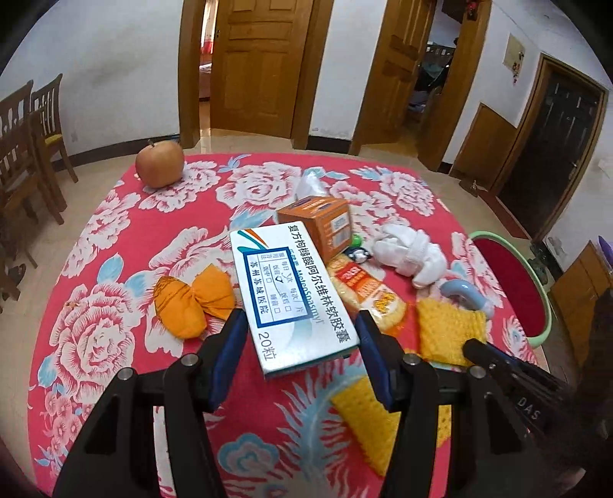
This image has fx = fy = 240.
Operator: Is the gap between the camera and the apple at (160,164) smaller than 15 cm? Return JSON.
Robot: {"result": false}
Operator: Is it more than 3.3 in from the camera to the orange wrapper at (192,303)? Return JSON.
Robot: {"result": true}
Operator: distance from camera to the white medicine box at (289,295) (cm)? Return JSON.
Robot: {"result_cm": 11.9}
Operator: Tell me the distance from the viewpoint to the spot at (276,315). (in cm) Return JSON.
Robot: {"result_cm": 11.0}
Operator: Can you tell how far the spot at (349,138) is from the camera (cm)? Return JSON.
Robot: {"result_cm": 170.4}
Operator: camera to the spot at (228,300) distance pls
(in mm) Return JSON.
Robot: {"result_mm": 173}
